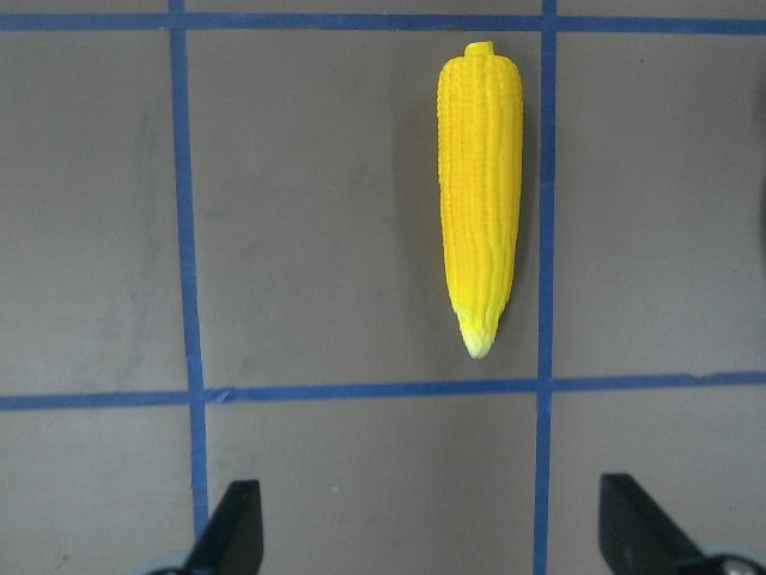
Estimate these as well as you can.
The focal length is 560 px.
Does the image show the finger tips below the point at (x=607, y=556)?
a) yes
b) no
b
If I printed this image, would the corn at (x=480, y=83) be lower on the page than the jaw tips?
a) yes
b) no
b
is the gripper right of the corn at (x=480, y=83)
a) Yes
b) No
b
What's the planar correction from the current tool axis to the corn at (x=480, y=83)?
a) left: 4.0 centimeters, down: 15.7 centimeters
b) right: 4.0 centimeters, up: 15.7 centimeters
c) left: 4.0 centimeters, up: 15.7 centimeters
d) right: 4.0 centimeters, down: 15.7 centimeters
b
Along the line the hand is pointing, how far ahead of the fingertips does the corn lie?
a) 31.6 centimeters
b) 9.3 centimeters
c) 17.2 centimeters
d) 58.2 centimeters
c
